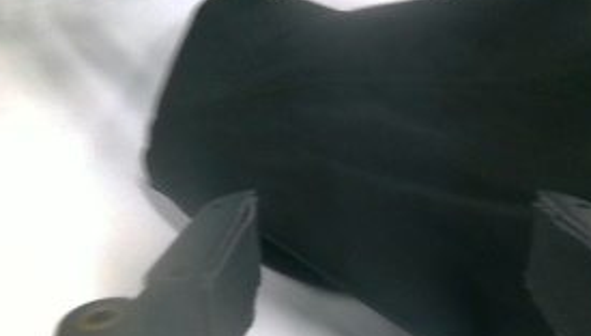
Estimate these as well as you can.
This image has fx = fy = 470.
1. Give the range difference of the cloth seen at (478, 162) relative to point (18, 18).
approximately -9 centimeters
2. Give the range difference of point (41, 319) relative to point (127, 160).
approximately -5 centimeters
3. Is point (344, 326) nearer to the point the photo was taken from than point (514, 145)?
yes
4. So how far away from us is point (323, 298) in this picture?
approximately 13 centimeters
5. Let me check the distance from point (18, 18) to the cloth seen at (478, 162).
approximately 23 centimeters
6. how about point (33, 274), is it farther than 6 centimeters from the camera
yes
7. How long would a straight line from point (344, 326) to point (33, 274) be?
approximately 9 centimeters
